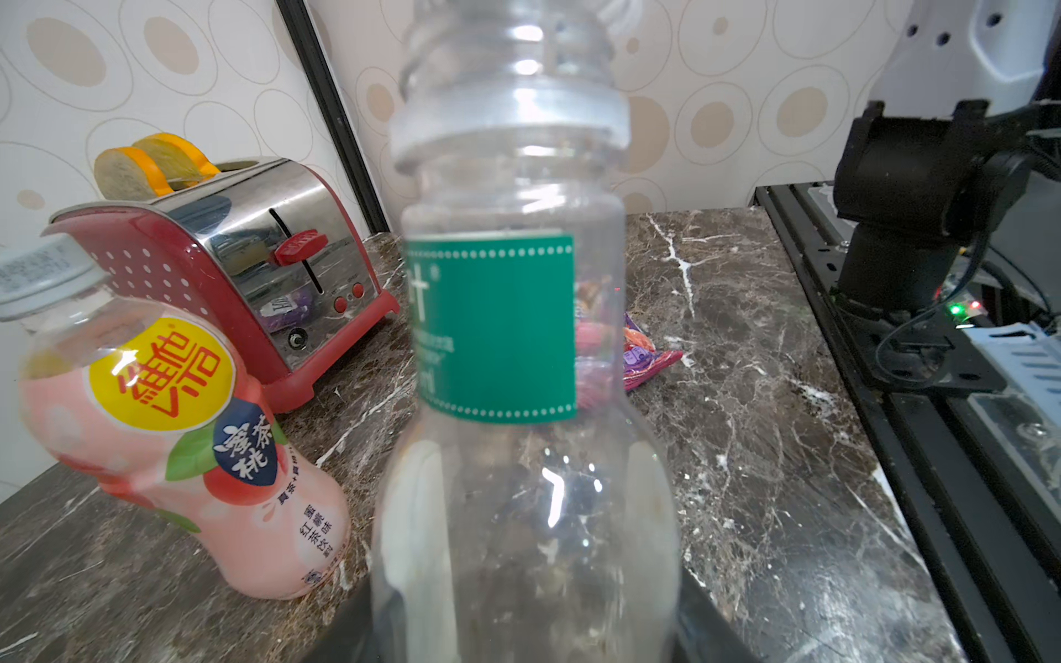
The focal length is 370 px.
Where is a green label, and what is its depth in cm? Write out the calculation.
Position in the image: (499, 326)
Edges: (489, 234), (494, 423)
Size in the image = √((494 − 489)² + (423 − 234)²) = 189 px
True size ≈ 2.8 cm
Depth = focal length × true size ÷ size in the image = 370 × 2.8 ÷ 189 = 5.5 cm
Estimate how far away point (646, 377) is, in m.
0.296
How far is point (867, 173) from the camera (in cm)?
25.7
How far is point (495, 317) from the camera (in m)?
0.057
